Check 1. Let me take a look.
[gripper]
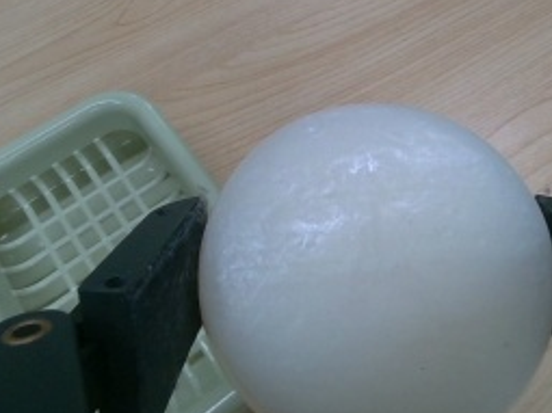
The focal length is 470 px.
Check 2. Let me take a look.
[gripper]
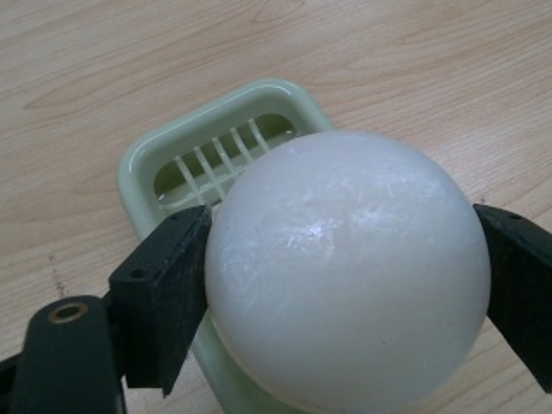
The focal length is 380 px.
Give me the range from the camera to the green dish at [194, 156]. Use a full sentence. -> The green dish at [194, 156] lies at roughly 15.9 cm from the camera.
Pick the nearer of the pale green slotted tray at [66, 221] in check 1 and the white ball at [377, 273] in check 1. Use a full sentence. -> The nearer to the camera, of the pale green slotted tray at [66, 221] in check 1 and the white ball at [377, 273] in check 1, is the white ball.
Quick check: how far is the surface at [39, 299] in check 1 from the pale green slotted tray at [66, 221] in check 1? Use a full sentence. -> The pale green slotted tray at [66, 221] in check 1 lies at a distance from the surface at [39, 299] in check 1 of about 2.9 cm.
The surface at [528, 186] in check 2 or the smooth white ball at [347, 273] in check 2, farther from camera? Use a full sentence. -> Of the surface at [528, 186] in check 2 and the smooth white ball at [347, 273] in check 2, the one with the larger depth is the surface at [528, 186] in check 2.
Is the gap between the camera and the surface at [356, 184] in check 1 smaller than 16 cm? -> Yes
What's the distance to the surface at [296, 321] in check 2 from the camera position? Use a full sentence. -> From the lens, the surface at [296, 321] in check 2 is about 6.9 cm away.
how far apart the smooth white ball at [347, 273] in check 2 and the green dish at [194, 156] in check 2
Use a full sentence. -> Taking depth into account, the smooth white ball at [347, 273] in check 2 and the green dish at [194, 156] in check 2 are 10.7 cm apart.
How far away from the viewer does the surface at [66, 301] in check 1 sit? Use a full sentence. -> The depth of the surface at [66, 301] in check 1 is 16.9 cm.
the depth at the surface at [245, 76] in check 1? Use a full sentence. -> The distance from the camera to the surface at [245, 76] in check 1 is 21.7 cm.
